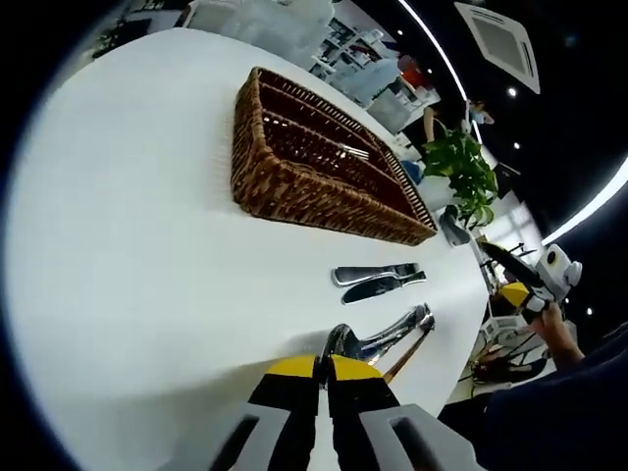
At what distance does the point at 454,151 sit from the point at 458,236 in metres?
0.31

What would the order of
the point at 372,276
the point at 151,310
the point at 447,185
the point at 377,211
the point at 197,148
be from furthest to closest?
the point at 447,185
the point at 372,276
the point at 377,211
the point at 197,148
the point at 151,310

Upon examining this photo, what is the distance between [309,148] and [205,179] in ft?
0.38

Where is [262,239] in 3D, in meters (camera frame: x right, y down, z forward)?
(-0.047, -0.010, 0.149)

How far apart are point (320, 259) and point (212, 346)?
4.51 inches

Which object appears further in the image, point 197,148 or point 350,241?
point 350,241

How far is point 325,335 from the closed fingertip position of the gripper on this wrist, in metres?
0.03

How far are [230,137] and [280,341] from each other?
194 mm

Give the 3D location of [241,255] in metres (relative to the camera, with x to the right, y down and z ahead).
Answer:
(-0.056, 0.001, 0.131)

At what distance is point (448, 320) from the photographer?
0.35 meters

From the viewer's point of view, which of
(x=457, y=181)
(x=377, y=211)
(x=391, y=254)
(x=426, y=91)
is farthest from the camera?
(x=426, y=91)

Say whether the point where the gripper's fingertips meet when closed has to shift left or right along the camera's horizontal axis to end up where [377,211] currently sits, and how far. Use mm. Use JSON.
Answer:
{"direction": "right", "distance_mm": 55}

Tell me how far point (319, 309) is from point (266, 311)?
45 mm

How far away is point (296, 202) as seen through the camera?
5.97 inches

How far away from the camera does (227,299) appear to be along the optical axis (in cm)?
11.1

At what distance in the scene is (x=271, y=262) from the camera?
0.14 meters

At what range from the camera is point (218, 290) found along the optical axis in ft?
0.36

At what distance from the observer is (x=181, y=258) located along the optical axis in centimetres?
10.1

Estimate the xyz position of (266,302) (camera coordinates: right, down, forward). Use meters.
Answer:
(-0.038, 0.032, 0.128)

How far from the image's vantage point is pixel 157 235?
9.4 cm

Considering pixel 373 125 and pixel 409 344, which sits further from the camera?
pixel 373 125

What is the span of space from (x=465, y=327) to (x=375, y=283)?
1.325ft

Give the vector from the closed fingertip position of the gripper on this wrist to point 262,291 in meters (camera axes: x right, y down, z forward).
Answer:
(-0.039, -0.025, 0.006)

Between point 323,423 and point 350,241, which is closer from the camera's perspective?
point 323,423

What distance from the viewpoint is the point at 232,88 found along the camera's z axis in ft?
0.71

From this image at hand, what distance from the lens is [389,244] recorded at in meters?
0.29

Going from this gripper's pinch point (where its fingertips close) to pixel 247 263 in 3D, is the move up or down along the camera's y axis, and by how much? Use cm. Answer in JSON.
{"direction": "up", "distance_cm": 4.4}
